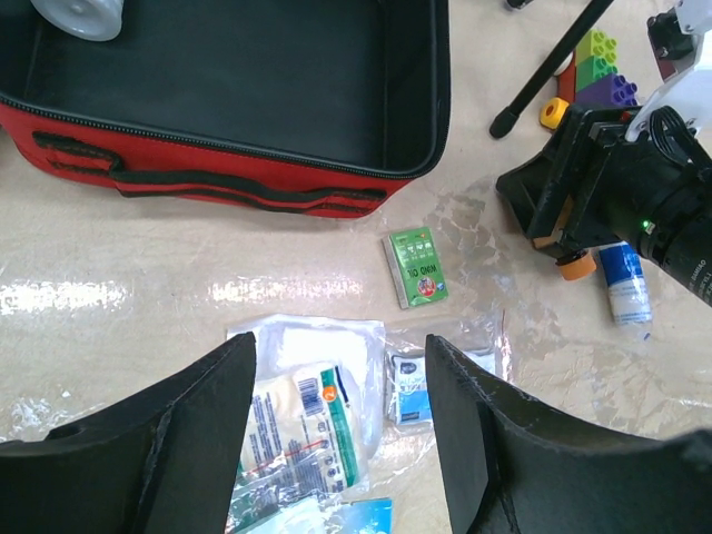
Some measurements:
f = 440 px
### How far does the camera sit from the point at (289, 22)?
Around 0.338 metres.

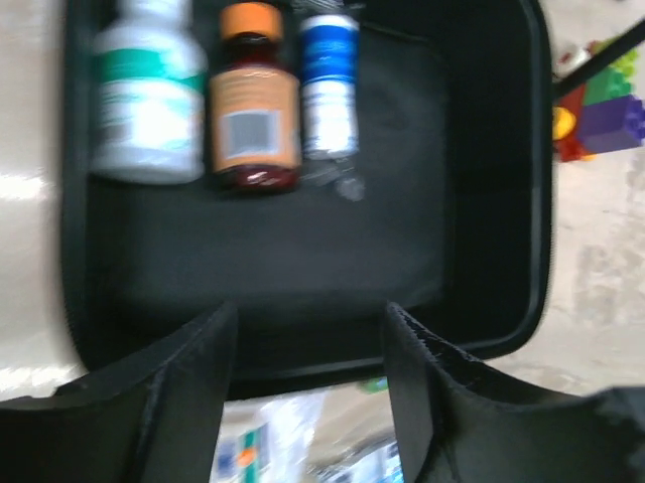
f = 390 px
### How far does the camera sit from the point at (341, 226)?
Around 0.264 metres.

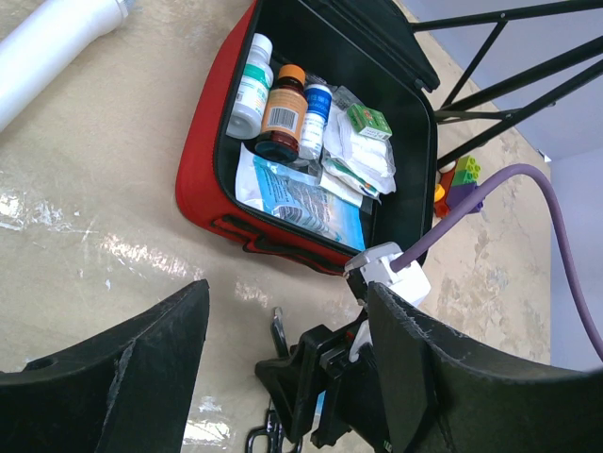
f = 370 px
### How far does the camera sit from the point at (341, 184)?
Around 0.425 metres.

